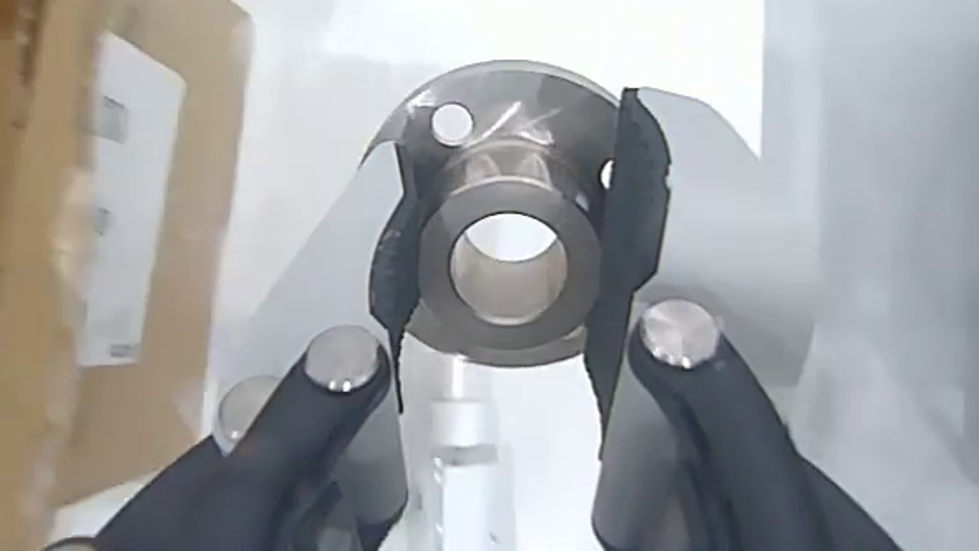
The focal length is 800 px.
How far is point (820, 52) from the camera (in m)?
1.024
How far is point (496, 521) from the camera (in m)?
0.385
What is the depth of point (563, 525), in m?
0.383
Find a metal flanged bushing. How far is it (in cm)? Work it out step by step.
Position in the image: (508, 146)
Opposite edges: (471, 359), (503, 63)
Span in the image = sqrt((503 - 471)^2 + (359 - 63)^2) = 298 px
Physical span: about 5.0 cm
Distance = focal length * physical span / span in the image = 800 * 5.0 / 298 = 13.4 cm
